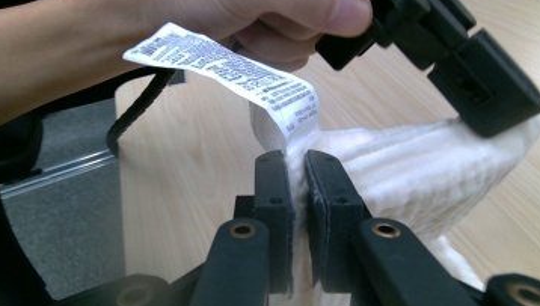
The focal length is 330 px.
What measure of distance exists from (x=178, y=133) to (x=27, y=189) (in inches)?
48.00

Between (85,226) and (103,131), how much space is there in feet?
1.620

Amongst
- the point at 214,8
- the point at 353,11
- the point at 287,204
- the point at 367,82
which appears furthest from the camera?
the point at 367,82

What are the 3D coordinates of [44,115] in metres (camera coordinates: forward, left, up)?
(1.539, 1.076, 0.180)

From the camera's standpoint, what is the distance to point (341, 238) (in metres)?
0.077

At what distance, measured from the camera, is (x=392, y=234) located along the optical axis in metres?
0.069

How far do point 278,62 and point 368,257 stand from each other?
0.145 metres

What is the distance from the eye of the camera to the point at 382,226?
0.071 metres

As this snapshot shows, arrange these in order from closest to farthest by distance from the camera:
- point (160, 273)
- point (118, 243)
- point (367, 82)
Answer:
point (160, 273) < point (367, 82) < point (118, 243)

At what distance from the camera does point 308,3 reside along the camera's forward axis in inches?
5.33

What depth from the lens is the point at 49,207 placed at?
114.0cm

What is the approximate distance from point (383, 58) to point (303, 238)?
1.161 feet

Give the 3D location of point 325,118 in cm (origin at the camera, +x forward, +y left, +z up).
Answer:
(32.5, -5.4, 3.4)

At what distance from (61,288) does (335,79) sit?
99.1 cm

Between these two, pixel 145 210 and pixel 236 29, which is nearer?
pixel 236 29

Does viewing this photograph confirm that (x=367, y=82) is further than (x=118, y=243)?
No

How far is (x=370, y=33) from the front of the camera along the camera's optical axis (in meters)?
0.143

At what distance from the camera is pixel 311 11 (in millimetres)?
137

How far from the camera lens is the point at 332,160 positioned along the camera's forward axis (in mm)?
100

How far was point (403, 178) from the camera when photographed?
4.88 inches

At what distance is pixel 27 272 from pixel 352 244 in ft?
1.428

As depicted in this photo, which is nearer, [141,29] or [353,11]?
[353,11]

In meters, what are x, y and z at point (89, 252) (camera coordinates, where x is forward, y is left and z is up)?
(0.993, 0.556, -0.308)
